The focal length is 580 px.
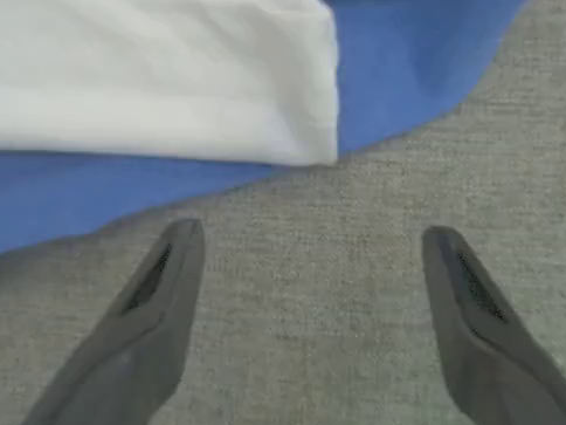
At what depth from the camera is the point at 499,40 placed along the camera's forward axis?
11.8 centimetres

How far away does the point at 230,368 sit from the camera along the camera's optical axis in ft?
0.406

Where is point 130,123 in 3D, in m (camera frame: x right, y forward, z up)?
(-0.031, 0.116, 0.018)

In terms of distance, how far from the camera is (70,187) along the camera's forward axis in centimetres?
12.2

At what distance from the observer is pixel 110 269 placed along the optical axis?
130 millimetres

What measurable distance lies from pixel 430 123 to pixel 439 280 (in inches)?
1.56

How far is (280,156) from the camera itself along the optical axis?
0.116 meters

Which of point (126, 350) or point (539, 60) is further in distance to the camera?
point (539, 60)

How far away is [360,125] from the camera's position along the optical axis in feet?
0.394

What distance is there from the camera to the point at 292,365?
12.2 cm

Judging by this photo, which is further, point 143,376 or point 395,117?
point 395,117

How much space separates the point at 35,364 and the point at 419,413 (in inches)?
3.32

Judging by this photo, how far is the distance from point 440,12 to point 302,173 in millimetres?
44

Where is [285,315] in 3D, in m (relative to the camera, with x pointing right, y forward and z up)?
(0.001, 0.123, -0.022)

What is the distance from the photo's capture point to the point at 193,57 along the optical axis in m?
0.112

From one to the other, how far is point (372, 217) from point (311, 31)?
0.134 feet

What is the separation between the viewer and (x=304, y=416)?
121mm

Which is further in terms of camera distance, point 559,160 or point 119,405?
point 559,160

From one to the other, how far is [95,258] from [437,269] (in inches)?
3.00

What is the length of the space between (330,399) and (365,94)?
6.4cm

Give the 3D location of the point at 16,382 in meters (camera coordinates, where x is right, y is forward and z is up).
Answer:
(-0.060, 0.131, -0.038)
